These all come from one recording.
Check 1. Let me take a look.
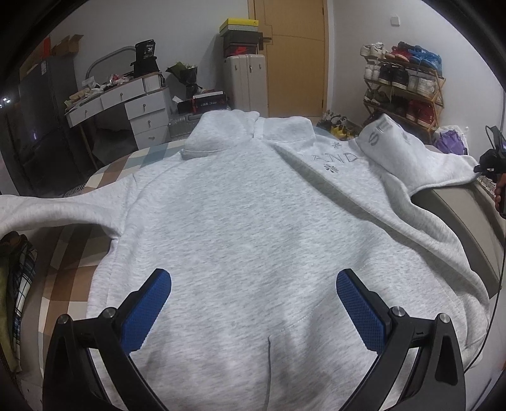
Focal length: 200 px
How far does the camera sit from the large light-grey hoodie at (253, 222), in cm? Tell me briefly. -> Roughly 26.4 cm from the viewpoint.
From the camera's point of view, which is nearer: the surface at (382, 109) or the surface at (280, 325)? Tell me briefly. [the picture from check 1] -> The surface at (280, 325) is the nearer one.
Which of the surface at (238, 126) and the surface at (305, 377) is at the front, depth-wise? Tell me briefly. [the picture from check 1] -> Looks like the surface at (305, 377).
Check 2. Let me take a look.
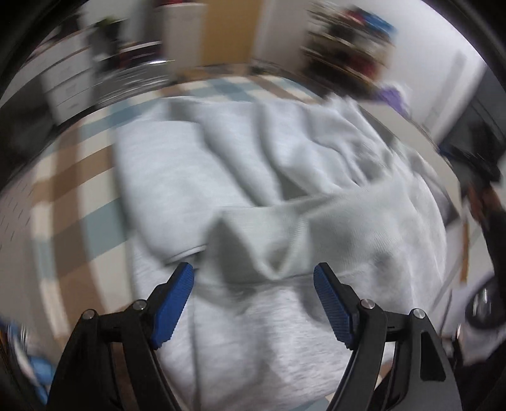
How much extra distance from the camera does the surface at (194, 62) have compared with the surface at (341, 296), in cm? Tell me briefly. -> 99.2 cm behind.
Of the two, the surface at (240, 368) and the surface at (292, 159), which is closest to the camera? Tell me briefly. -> The surface at (240, 368), by the look of it.
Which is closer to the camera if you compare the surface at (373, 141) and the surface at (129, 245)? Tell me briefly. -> The surface at (129, 245) is nearer.
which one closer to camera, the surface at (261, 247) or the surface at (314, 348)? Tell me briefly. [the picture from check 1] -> The surface at (314, 348) is the nearer one.
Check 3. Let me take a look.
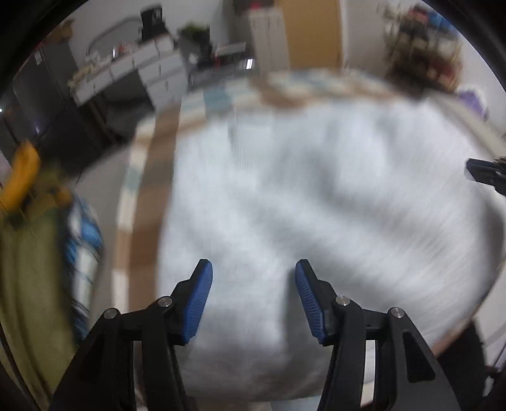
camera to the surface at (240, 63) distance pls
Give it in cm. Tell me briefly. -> It's 100.3 cm away.
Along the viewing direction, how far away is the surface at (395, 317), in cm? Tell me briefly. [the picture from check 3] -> Roughly 6.2 cm.
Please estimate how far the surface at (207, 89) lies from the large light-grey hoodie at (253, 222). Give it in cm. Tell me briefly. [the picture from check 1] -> ~180.4 cm
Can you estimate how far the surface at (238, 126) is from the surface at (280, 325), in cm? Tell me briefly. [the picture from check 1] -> About 40.6 cm apart.
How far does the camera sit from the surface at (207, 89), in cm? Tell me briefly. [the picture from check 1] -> 154.2 cm.
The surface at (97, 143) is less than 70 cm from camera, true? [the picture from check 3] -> no
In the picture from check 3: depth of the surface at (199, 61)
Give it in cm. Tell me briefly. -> Looks like 103.9 cm.
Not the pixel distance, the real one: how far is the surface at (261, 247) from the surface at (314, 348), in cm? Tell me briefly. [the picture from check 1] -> The distance is about 13.3 cm.
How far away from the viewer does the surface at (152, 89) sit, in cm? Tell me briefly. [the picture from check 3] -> 113.7 cm or so.
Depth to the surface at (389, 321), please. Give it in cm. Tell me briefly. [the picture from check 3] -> 6.1 cm from the camera.
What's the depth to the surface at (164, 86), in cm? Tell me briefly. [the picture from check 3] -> It's 115.7 cm away.
